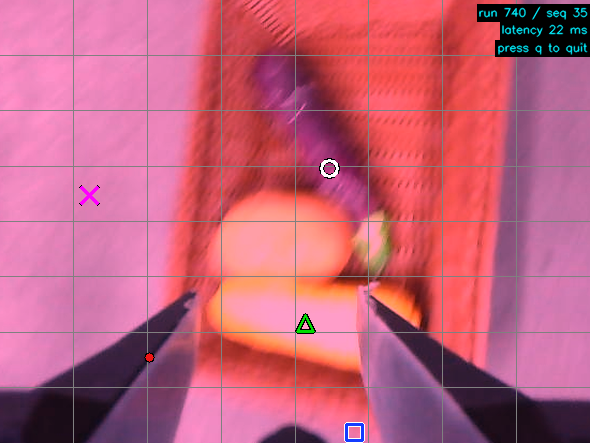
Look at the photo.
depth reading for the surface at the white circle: 29.7 cm
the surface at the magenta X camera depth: 42.2 cm
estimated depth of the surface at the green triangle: 29.2 cm
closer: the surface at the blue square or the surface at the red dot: the surface at the red dot
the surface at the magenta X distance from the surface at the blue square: 29.0 cm
